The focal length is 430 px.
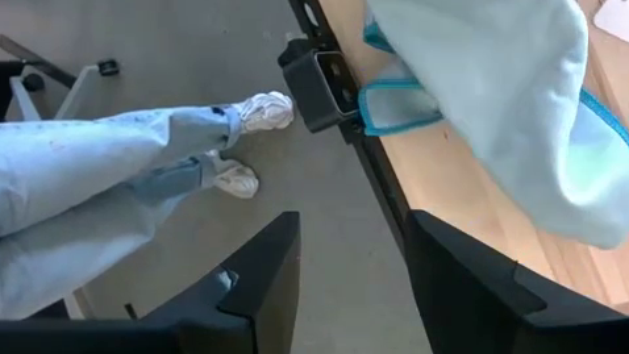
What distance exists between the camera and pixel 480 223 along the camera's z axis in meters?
0.294

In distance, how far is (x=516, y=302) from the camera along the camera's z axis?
2.50 inches

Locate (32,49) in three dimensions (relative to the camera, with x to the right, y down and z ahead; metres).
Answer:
(-1.086, -0.491, 1.639)

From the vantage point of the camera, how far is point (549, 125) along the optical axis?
21.8cm

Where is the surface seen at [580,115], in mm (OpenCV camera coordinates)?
(148, -34, 232)

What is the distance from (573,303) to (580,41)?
205 millimetres

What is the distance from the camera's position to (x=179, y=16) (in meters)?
1.321

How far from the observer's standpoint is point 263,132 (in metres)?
1.326

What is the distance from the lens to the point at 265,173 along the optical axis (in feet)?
4.456

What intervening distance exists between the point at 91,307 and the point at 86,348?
6.994 feet

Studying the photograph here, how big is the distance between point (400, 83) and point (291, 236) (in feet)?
0.670

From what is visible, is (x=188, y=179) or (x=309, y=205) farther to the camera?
(x=309, y=205)

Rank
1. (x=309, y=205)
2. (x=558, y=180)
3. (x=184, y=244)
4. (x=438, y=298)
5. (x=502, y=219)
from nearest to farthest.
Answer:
(x=438, y=298), (x=558, y=180), (x=502, y=219), (x=309, y=205), (x=184, y=244)

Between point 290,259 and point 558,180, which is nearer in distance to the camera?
point 290,259

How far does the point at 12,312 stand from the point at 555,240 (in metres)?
0.763

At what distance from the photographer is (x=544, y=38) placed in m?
0.222

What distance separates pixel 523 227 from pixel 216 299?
0.269m

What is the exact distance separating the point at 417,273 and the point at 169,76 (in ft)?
4.686

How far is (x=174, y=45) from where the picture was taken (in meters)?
1.354

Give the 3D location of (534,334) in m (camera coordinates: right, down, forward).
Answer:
(0.029, 0.021, 0.057)

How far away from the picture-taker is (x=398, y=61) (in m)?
0.280

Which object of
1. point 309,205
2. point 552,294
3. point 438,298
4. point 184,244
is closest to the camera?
point 552,294

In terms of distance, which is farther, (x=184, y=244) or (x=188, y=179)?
(x=184, y=244)
